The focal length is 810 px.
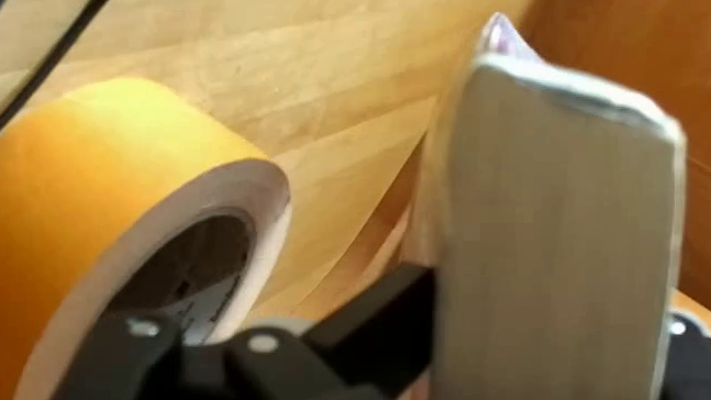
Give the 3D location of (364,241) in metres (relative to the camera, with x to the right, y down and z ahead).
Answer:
(0.006, 0.027, 0.534)

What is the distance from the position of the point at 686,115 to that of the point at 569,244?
0.50 meters

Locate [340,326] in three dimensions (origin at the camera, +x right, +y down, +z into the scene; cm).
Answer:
(-0.3, 2.1, 13.5)

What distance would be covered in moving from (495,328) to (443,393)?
0.01 metres

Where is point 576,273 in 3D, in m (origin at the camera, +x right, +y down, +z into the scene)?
(0.034, 0.011, 0.125)

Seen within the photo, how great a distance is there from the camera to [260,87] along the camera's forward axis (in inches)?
12.63

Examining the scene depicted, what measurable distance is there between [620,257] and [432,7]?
317 mm

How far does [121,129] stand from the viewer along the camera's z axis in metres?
0.23

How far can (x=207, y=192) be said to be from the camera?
232 millimetres

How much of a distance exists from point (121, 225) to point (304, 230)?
248 mm

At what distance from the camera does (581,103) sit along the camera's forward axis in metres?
0.13

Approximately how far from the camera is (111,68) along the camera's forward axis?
9.36 inches

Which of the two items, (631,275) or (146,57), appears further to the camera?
(146,57)

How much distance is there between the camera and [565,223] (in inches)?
4.96

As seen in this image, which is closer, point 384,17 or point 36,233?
point 36,233

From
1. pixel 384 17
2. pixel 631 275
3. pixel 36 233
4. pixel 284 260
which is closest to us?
pixel 631 275

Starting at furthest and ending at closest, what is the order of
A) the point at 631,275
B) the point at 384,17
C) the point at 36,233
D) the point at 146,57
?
the point at 384,17 → the point at 146,57 → the point at 36,233 → the point at 631,275

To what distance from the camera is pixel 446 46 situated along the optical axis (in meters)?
0.47

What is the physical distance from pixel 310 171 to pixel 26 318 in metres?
0.22

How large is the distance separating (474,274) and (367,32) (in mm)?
261

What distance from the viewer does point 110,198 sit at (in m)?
0.21

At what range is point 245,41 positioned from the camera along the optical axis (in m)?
0.29
